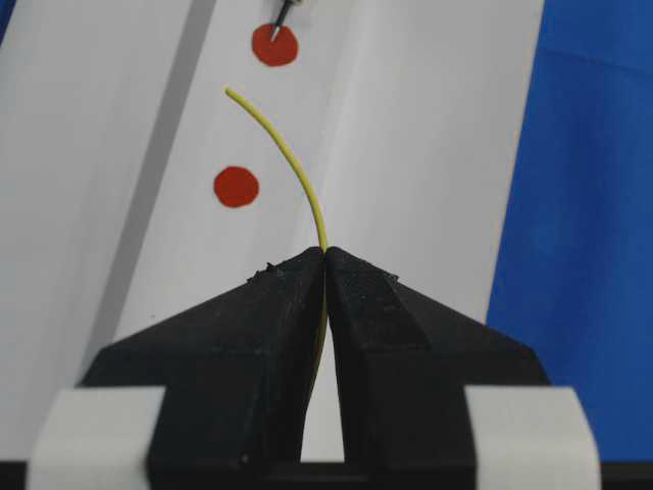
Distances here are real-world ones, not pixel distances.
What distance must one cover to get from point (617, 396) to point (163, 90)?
229mm

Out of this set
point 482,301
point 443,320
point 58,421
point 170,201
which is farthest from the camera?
point 482,301

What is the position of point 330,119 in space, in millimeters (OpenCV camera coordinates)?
(6, -50, 272)

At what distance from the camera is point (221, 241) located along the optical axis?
0.24m

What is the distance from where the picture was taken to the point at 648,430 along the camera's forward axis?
0.27 meters

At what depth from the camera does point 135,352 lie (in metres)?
0.07

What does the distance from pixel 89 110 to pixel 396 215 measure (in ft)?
0.43

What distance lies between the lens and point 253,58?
0.824ft

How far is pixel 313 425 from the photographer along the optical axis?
258 millimetres

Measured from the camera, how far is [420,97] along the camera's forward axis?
28.0 cm

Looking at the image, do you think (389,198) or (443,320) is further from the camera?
(389,198)

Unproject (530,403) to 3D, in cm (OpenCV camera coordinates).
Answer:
(2.2, 1.7, 6.8)

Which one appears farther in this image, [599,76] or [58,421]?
[599,76]

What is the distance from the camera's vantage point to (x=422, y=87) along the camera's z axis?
11.06 inches

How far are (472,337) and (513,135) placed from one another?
218 millimetres

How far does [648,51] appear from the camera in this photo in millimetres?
294

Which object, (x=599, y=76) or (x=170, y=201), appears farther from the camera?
(x=599, y=76)

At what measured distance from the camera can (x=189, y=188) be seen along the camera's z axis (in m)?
0.24

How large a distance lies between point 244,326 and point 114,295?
17.8cm

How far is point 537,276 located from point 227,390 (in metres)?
0.23

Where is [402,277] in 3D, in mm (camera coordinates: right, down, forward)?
(36, 15, 268)

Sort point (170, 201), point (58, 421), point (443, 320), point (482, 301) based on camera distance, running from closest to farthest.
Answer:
1. point (58, 421)
2. point (443, 320)
3. point (170, 201)
4. point (482, 301)

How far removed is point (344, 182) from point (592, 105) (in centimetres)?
12.0
